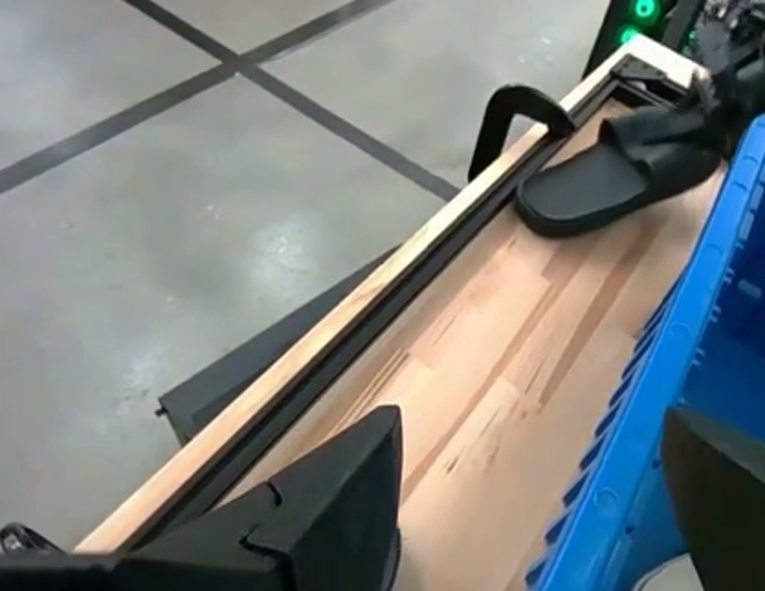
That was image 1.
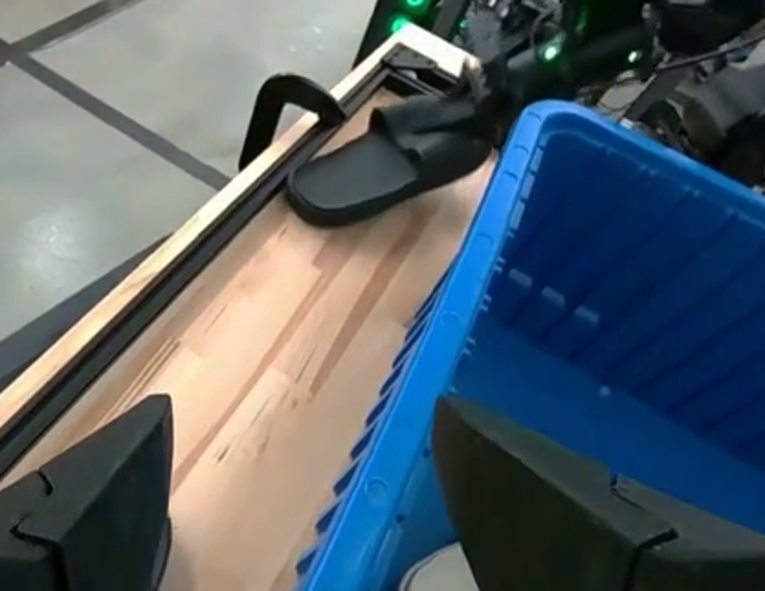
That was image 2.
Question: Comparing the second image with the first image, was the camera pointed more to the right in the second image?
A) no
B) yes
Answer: B)

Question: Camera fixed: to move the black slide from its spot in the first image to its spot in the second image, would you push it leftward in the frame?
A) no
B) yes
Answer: B)

